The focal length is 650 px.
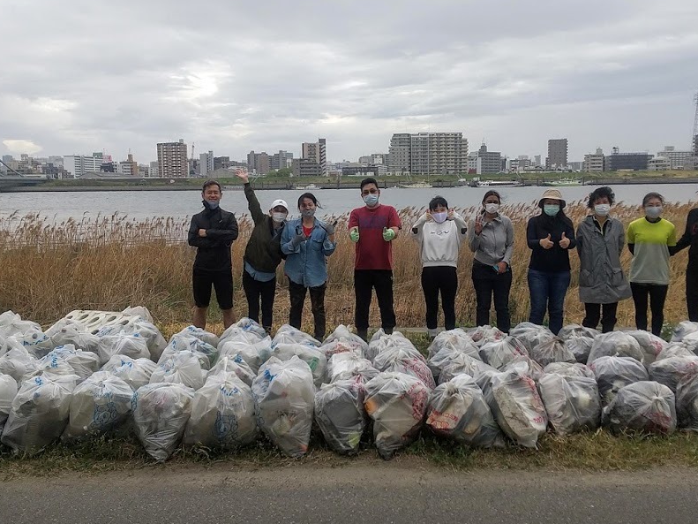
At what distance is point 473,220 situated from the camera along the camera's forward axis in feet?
26.8

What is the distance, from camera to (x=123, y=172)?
7845cm

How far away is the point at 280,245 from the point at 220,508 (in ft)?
13.0

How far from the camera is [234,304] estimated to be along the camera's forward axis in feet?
33.4

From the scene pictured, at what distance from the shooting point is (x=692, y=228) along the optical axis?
23.3 ft

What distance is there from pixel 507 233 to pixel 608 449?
10.7 feet

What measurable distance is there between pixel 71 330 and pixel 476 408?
4.03 m

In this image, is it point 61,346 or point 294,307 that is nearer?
point 61,346

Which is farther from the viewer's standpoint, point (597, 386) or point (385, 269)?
point (385, 269)

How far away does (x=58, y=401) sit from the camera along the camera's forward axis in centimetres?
460

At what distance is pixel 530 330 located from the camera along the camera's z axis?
245 inches

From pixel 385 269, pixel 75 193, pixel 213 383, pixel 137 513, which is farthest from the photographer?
pixel 75 193

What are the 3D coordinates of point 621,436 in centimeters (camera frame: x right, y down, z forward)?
(195, 125, 472)

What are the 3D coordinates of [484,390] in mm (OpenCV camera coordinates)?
(1002, 952, 4862)

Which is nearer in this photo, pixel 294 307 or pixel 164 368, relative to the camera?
pixel 164 368

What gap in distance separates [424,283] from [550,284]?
1.38 metres

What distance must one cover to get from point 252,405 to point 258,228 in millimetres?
3178

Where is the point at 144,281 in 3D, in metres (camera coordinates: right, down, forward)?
(-3.40, 0.32, 10.67)

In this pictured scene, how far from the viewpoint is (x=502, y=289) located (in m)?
7.36

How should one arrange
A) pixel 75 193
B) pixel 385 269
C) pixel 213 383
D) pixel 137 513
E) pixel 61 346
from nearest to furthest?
1. pixel 137 513
2. pixel 213 383
3. pixel 61 346
4. pixel 385 269
5. pixel 75 193

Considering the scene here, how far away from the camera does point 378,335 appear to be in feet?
19.9

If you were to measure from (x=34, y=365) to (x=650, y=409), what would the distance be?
4789 mm

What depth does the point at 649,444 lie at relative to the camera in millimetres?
4560
